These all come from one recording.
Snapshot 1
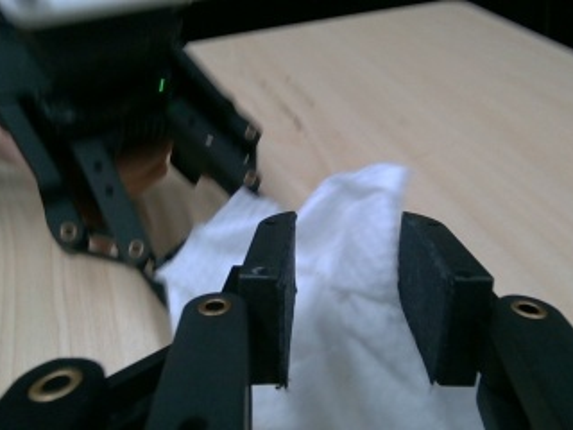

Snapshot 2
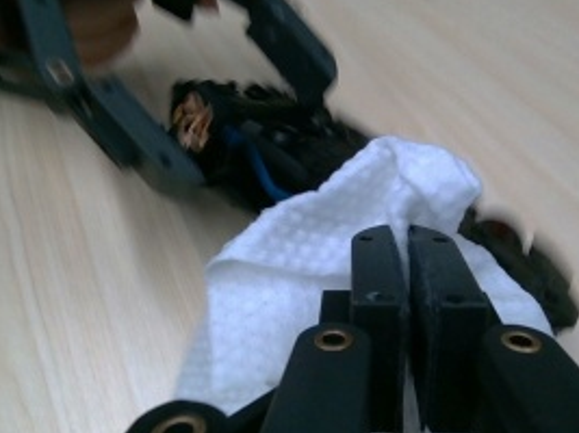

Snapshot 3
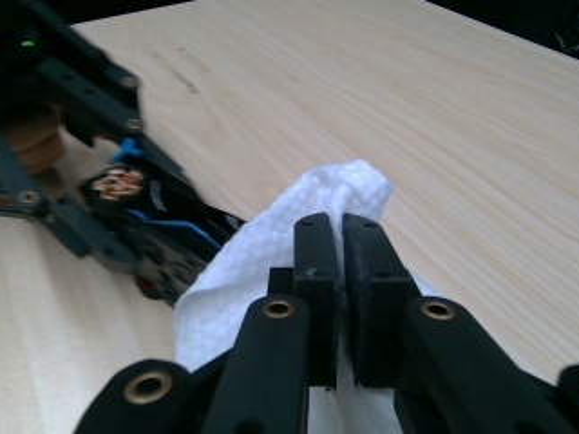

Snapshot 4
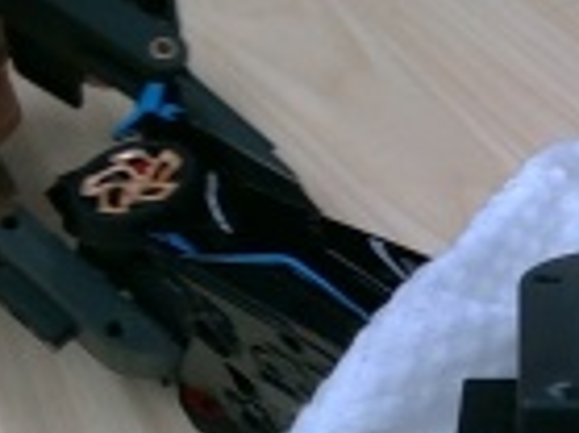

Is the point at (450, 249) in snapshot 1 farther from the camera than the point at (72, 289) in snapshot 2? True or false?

False

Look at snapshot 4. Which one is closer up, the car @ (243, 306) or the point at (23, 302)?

The car @ (243, 306)

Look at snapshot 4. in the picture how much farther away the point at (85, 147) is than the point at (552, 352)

About 21 cm

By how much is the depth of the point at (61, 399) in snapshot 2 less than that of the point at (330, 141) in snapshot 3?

12 cm

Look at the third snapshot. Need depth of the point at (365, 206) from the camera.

About 10 cm

